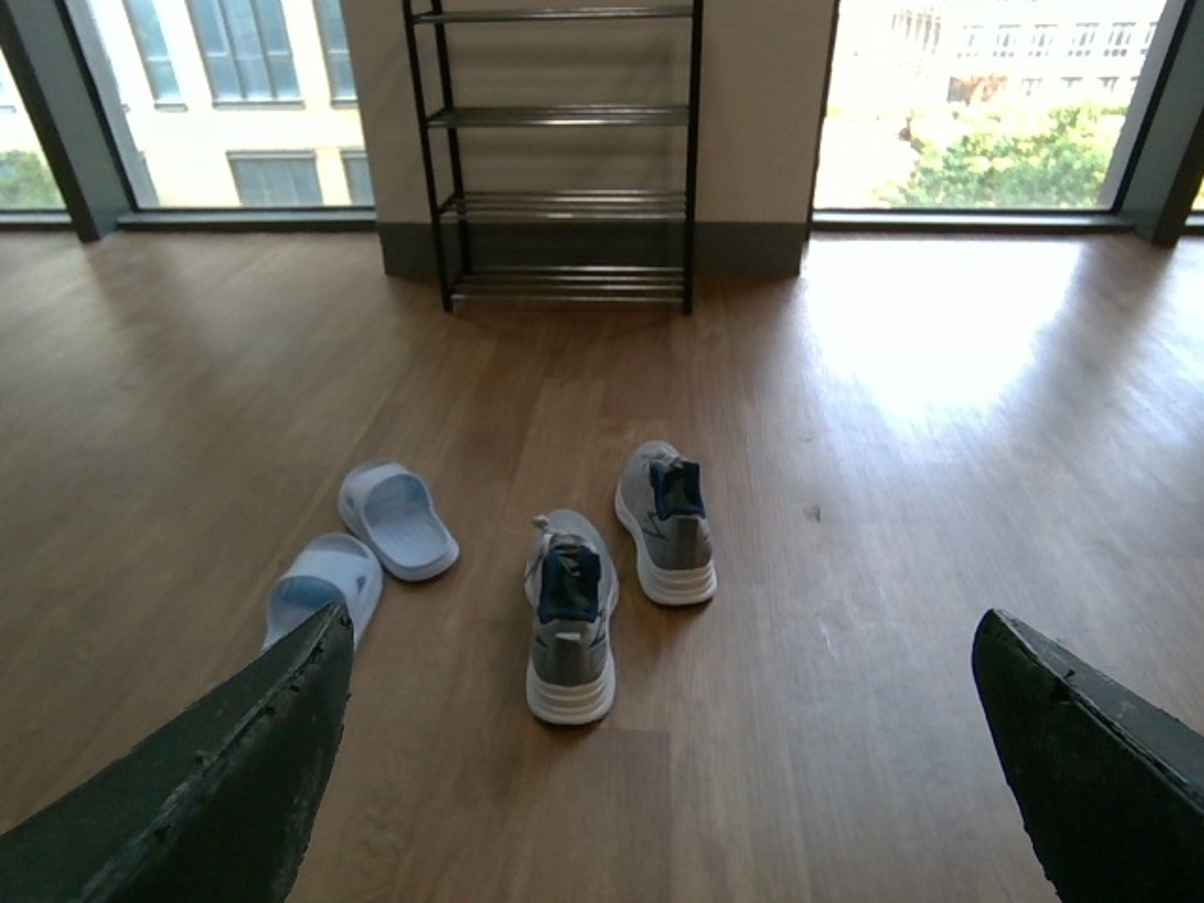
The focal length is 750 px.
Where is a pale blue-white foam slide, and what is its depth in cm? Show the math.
Position in the image: (386, 506)
Endpoints: (371, 547), (428, 492)
Apparent size = √((428 - 371)² + (547 - 492)²) = 79 px
Actual size ≈ 9.4 cm
Distance = focal length · actual size / apparent size = 750 · 9.4 / 79 = 89.2 cm
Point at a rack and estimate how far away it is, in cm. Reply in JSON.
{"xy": [465, 211], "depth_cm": 164.5}
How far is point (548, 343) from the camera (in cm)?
140.6
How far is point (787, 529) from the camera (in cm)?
92.9
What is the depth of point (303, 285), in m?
1.704
